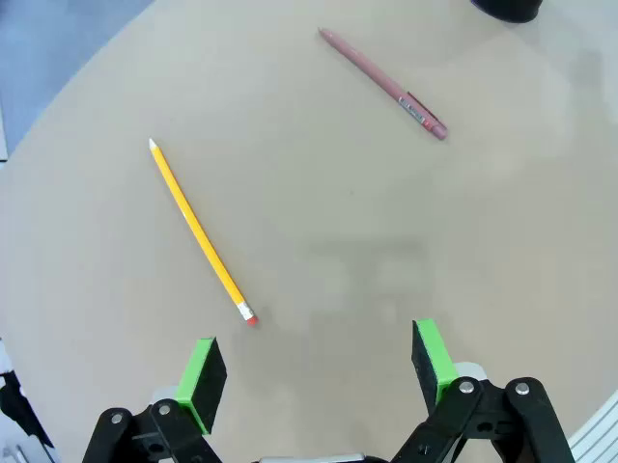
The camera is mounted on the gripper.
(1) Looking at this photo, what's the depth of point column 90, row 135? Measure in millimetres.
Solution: 305 mm.
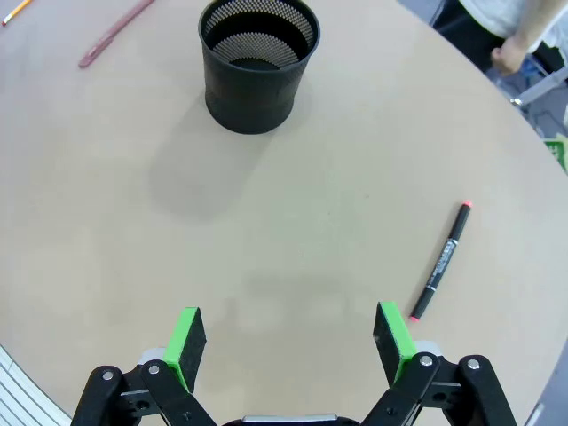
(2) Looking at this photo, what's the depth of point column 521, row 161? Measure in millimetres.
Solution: 332 mm.
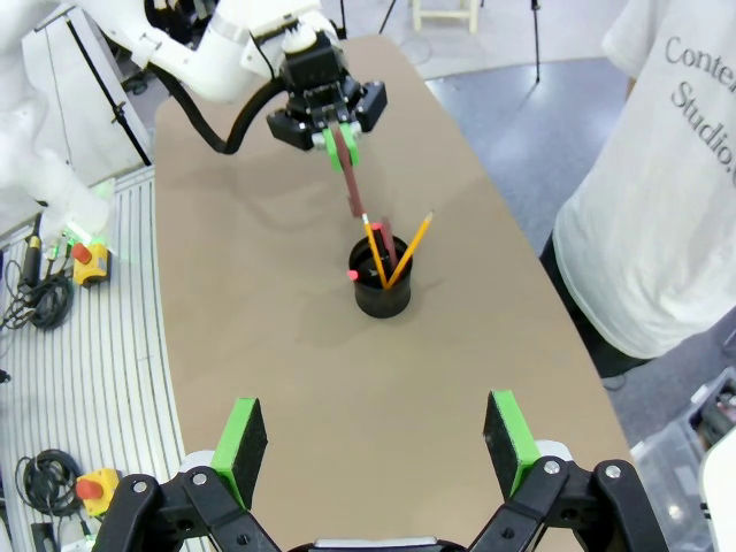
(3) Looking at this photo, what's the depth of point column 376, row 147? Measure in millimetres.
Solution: 749 mm.
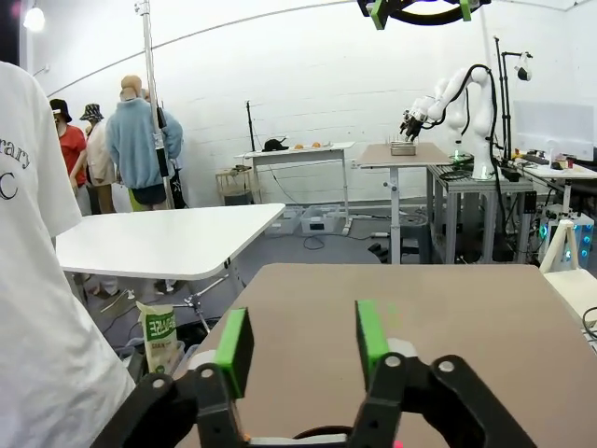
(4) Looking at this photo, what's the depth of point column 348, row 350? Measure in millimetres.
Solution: 452 mm.
